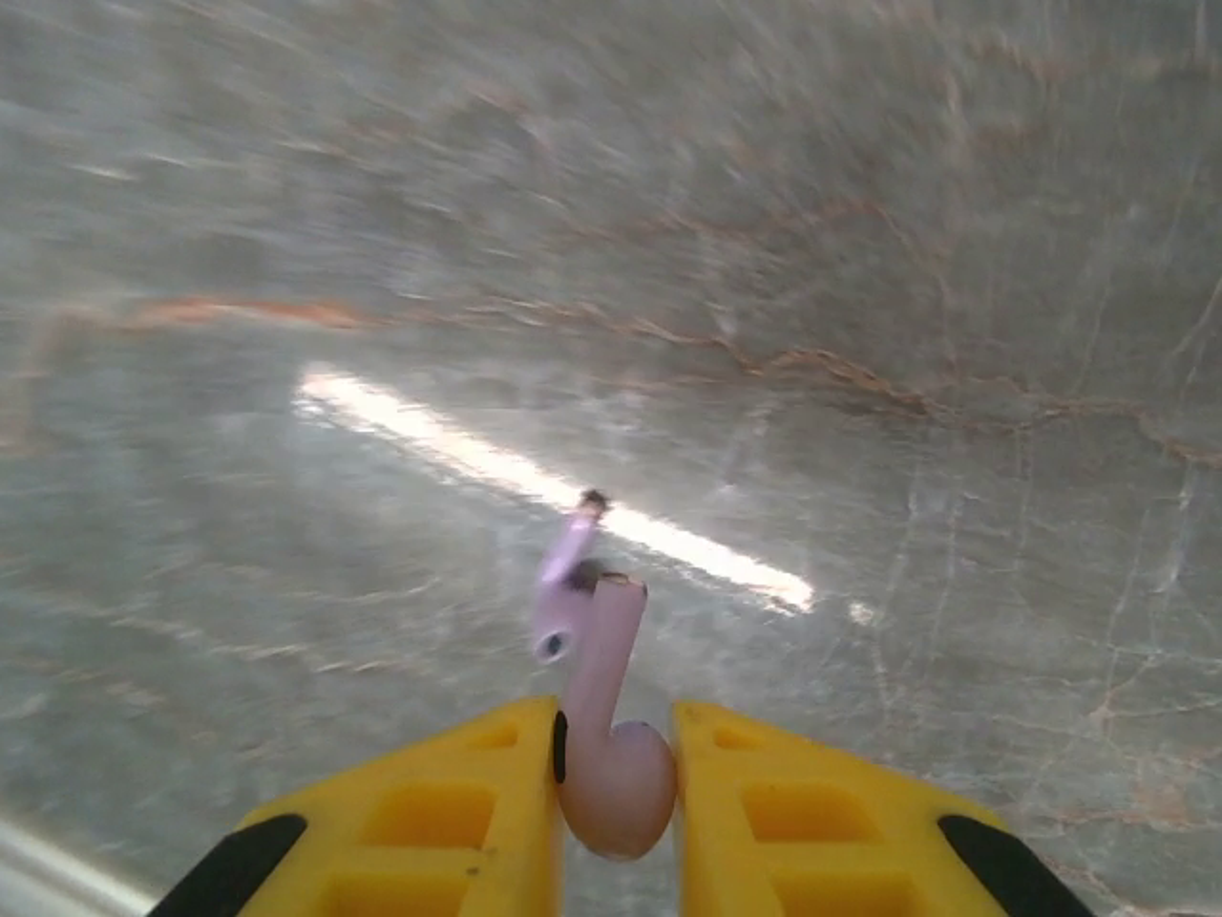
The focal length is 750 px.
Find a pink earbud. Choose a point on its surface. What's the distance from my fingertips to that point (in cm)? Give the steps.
Where the fingertips would meet: at (621, 733), depth ~ 9.3 cm
Pink earbud: at (615, 780), depth ~ 8.3 cm
Forward = object depth - fingertip depth = 8.3 - 9.3 = -1.0 cm
Right of the fingertips ~ -0.1 cm
Down from the fingertips ~ 0.2 cm
Total distance = sqrt(forward**2 + right**2 + down**2) = sqrt((-1.0)**2 + (-0.1)**2 + 0.2**2) = 1.0 cm
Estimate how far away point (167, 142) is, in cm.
14.8
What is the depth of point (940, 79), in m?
0.12
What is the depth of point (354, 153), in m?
0.14
